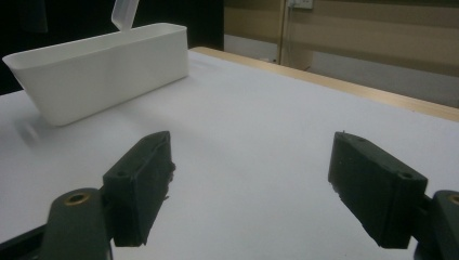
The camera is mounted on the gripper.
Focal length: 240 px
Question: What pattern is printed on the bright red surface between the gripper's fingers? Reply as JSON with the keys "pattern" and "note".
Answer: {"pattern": null, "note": "The surface between the fingers is plain white, not bright red, and no printed pattern is visible."}

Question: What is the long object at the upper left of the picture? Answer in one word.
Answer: Bin

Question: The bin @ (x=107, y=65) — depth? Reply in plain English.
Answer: Judging by eye, the bin @ (x=107, y=65) is 36.1 cm from the camera.

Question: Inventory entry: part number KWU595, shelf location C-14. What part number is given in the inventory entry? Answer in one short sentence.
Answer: The part number is KWU595.

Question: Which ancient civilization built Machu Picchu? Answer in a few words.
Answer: The Inca civilization

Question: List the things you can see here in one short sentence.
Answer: There is a white bin with a translucent piece sticking up from it, a white tabletop with a wooden edge, and two dark gripper fingers.

